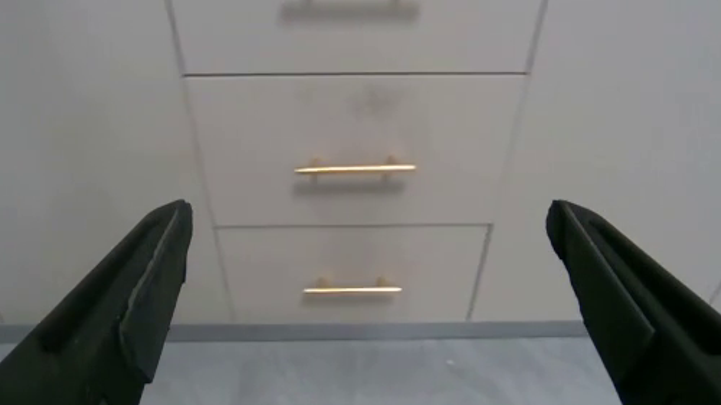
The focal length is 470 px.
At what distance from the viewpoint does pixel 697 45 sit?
22.48 inches

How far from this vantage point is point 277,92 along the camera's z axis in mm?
572

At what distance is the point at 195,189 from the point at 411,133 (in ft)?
1.01

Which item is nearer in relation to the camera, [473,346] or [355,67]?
[355,67]

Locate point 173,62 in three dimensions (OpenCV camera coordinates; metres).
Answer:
(-0.216, -0.161, 0.543)

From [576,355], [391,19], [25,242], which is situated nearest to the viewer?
[391,19]

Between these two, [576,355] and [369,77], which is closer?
[369,77]

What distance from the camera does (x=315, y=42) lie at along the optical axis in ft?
1.77

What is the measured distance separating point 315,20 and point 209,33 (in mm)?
118

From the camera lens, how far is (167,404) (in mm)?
789

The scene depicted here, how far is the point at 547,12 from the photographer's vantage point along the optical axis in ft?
1.75

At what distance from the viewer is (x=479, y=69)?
569mm

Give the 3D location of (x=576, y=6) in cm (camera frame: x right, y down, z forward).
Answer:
(23.3, -21.2, 53.4)

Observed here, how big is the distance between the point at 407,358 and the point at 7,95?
2.417 ft

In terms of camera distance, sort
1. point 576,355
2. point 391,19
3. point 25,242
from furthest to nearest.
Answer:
point 576,355 > point 25,242 > point 391,19

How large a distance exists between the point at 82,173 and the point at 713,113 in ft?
2.73

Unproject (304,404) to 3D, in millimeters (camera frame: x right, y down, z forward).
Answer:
(-96, 348, 798)

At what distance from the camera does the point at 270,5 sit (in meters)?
0.51

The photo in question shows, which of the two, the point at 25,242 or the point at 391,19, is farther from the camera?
the point at 25,242

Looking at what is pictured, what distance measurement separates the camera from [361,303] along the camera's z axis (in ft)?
2.75

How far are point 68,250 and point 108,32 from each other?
0.38 metres

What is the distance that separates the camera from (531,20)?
54.0cm

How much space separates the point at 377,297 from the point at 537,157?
357mm
